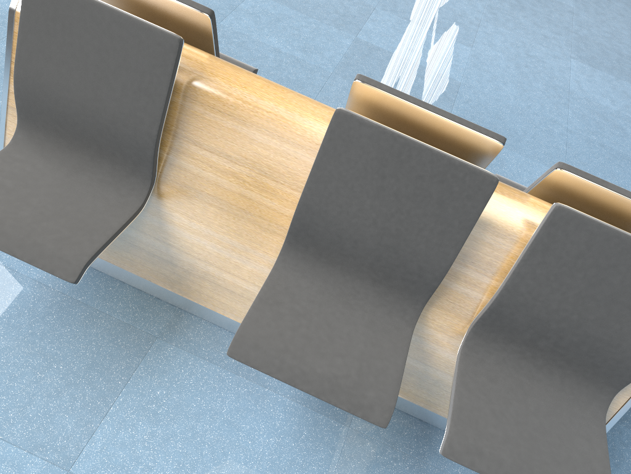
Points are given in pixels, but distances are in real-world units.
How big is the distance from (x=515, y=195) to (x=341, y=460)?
101 cm

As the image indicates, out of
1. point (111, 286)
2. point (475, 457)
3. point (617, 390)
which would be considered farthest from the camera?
point (111, 286)

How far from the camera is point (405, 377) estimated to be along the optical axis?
1908 mm

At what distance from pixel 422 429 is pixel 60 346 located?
4.18ft

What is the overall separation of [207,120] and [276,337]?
27.1 inches

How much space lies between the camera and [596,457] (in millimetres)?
1593

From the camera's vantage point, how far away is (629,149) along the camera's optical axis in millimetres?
3516

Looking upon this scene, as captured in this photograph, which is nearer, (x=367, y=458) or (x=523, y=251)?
(x=523, y=251)

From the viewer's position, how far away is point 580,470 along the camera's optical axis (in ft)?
5.06

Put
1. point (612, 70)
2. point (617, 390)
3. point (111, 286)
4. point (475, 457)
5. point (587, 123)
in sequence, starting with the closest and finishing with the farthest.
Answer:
1. point (475, 457)
2. point (617, 390)
3. point (111, 286)
4. point (587, 123)
5. point (612, 70)

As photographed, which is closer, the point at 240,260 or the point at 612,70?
the point at 240,260

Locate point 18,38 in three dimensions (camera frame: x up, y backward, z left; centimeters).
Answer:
(59, -163, 88)

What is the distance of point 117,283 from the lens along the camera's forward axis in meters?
2.01

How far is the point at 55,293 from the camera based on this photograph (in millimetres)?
1926

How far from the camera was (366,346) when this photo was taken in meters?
1.64

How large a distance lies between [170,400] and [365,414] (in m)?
0.68

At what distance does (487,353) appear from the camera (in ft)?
5.68

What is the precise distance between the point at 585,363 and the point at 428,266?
22.5 inches

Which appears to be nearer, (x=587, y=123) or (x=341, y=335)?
(x=341, y=335)

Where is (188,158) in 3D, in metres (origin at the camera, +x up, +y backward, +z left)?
(0.25, -1.74, 0.40)

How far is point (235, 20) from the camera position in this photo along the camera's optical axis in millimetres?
3315

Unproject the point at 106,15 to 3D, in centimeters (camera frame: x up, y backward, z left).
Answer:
(63, -154, 59)

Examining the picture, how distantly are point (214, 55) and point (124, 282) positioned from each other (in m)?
0.88
